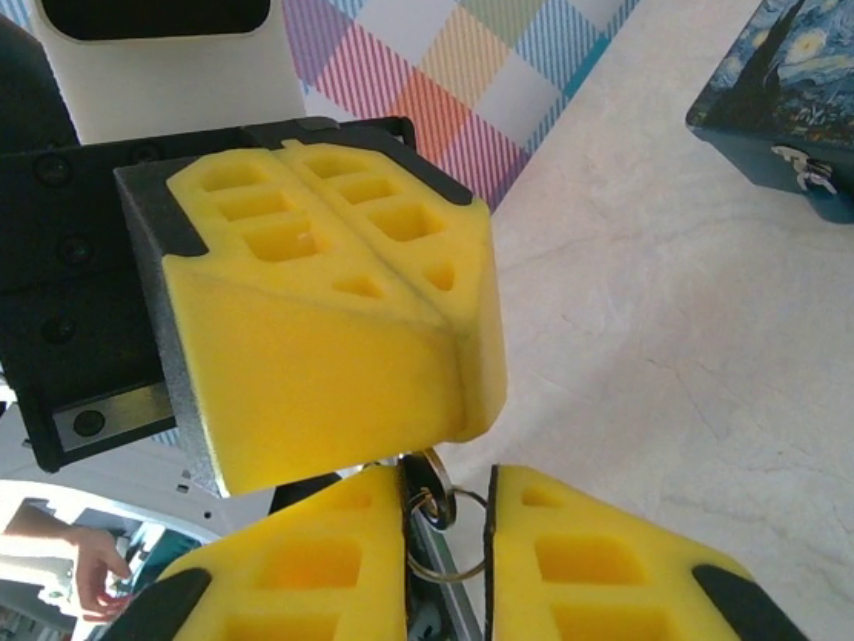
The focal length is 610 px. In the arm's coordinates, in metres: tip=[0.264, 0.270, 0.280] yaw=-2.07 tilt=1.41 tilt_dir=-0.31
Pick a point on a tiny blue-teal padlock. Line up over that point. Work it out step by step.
Tiny blue-teal padlock: at (833, 203)
Where the gripper would land: (447, 501)
Gap right in the picture ≈ 0.066 m
Gap up in the picture ≈ 0.245 m
Picture right, in the arm's axes = (cos(yaw), sin(yaw)) = (cos(-2.07), sin(-2.07)) = (-0.479, -0.878)
Picture up, in the arm's axes = (-sin(yaw), cos(yaw)) = (0.878, -0.479)
Move = gap right × picture right + gap up × picture up = 0.066 × (-0.479, -0.878) + 0.245 × (0.878, -0.479) = (0.183, -0.175) m
New position = tip + move = (0.264, 0.270) + (0.183, -0.175) = (0.447, 0.095) m
Length of the move = √(0.183² + (-0.175)²) = 0.253 m
Lined up to begin with (within 0.02 m)? 0.253 ≥ 0.02, so no
